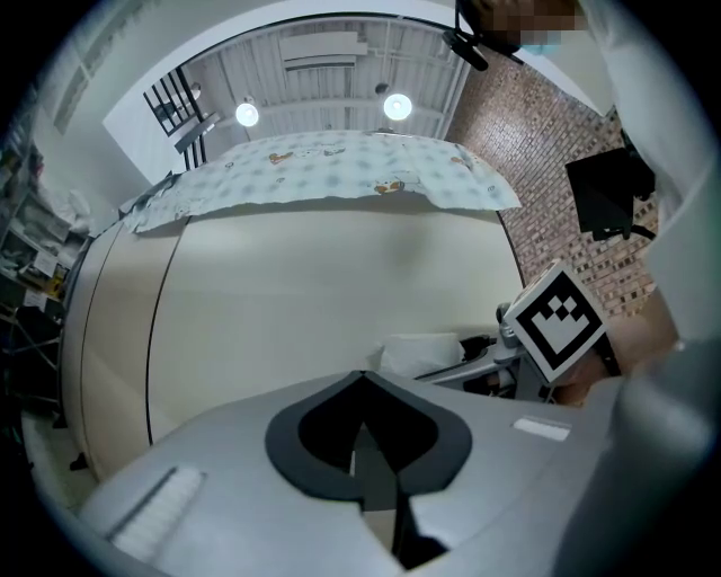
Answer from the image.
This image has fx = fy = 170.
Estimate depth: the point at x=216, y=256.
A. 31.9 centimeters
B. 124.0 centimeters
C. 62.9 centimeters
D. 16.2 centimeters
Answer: A
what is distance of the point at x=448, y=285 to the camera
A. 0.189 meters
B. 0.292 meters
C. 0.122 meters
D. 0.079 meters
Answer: B
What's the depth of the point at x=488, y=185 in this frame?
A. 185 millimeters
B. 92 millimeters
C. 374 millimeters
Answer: C
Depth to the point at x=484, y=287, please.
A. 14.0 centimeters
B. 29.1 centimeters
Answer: B
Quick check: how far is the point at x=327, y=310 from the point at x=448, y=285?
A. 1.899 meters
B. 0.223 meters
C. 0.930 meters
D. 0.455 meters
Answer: B
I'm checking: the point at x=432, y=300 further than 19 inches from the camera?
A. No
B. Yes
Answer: A
